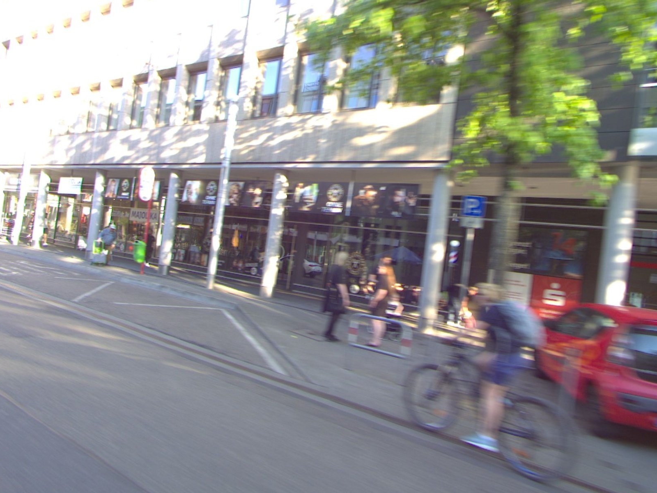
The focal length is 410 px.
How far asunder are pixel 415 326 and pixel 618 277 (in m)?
4.56

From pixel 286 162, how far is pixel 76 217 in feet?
69.4

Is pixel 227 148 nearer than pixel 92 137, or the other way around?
pixel 227 148

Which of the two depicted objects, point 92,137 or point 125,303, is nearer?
point 125,303

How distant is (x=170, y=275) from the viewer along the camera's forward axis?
1584 centimetres

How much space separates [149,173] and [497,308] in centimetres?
1361

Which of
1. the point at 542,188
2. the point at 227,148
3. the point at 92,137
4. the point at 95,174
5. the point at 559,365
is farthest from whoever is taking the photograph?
the point at 95,174

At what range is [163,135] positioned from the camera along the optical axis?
15360 millimetres

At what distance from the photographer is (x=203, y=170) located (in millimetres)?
14464

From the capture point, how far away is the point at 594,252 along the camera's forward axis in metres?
10.5

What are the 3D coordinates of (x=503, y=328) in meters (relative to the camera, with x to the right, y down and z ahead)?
(1.65, 0.74, 3.74)

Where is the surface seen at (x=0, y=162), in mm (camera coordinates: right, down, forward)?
(-18060, -4459, 22955)

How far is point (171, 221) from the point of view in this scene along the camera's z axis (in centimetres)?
1521

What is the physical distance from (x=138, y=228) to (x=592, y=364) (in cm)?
2537

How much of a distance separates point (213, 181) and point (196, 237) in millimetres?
6692

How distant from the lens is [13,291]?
30.2 feet

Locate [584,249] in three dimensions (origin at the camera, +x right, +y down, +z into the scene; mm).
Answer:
(6824, 95, 10608)

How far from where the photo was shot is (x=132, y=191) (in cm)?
1672

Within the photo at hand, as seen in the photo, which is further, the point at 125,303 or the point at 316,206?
the point at 316,206

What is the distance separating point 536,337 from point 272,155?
10.1 metres

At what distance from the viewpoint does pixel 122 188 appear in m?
17.1

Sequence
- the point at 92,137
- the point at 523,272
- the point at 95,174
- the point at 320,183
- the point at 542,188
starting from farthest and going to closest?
the point at 95,174 > the point at 92,137 > the point at 320,183 > the point at 523,272 > the point at 542,188

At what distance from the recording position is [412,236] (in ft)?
54.4
